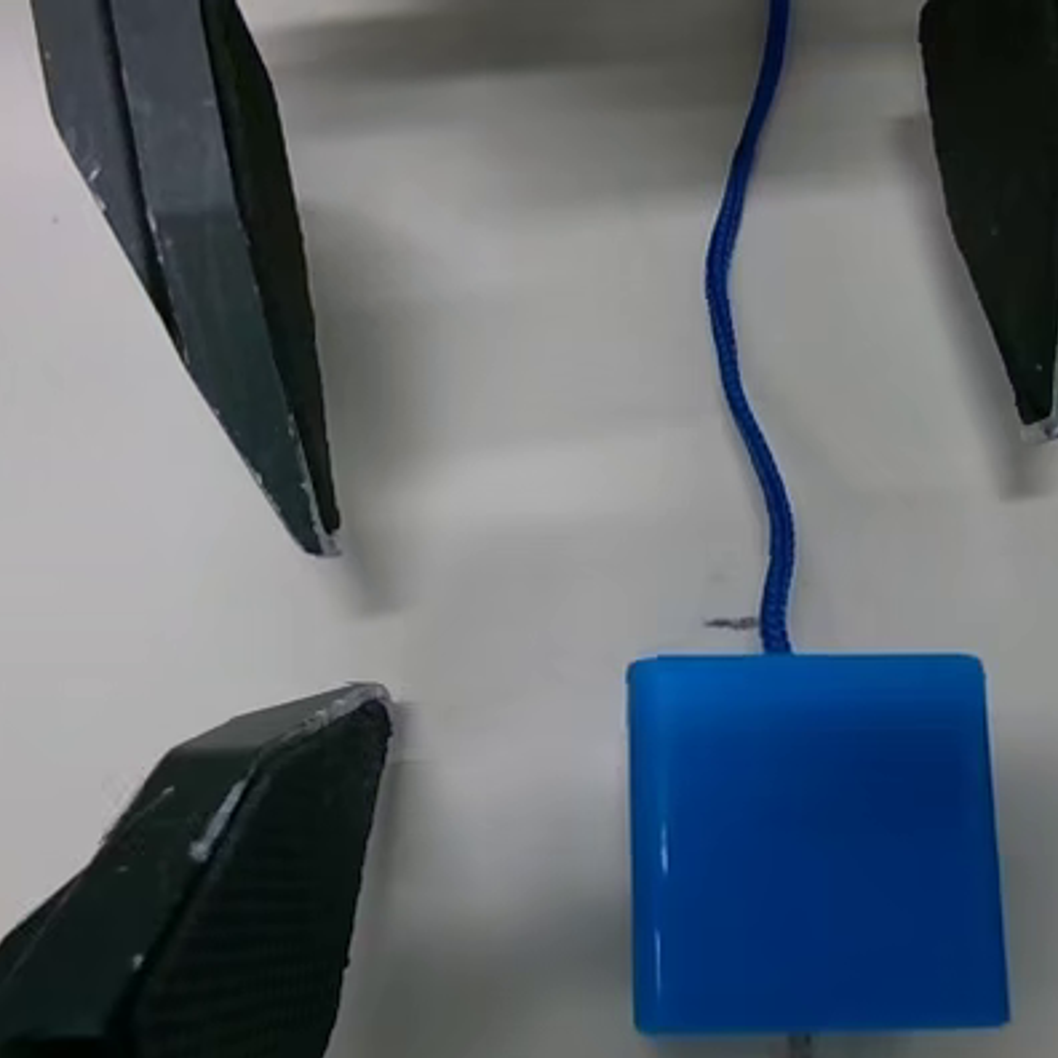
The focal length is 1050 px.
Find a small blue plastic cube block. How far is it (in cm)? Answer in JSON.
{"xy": [813, 802], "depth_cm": 8.3}
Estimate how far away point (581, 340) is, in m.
0.121
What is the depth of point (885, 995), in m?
0.080
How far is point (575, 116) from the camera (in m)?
0.131
